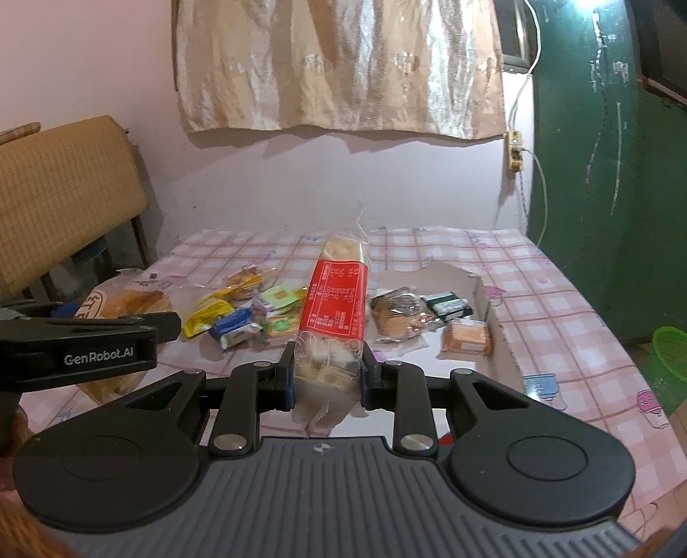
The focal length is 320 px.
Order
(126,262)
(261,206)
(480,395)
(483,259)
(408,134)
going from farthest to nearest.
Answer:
1. (126,262)
2. (261,206)
3. (408,134)
4. (483,259)
5. (480,395)

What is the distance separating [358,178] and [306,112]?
0.32 m

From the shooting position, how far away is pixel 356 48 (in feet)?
2.93

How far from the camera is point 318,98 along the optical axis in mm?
1006

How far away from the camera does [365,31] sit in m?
0.86

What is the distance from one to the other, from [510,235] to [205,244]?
2.449ft

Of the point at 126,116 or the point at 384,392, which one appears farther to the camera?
the point at 126,116

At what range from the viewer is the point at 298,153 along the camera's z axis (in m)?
1.13

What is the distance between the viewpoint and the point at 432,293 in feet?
1.56

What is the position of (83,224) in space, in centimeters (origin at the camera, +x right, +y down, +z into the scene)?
(-82.9, -16.2, 82.9)

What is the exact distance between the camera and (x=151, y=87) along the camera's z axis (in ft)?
3.35

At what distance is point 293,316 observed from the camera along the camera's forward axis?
1.438ft

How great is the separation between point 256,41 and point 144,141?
64.8 centimetres

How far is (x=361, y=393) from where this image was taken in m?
0.11

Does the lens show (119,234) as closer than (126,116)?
No

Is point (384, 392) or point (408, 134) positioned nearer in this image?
point (384, 392)

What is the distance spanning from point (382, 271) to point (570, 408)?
1.298 feet

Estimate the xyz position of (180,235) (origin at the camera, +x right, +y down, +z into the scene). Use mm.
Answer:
(-676, -168, 1333)

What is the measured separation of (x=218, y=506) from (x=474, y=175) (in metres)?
1.26

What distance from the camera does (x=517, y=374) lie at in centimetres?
25.0

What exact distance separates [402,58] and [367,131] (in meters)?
0.31

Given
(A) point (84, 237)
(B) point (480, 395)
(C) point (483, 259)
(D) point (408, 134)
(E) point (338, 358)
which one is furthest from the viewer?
(D) point (408, 134)

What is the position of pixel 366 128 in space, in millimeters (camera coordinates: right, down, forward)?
(132, -507, 1033)
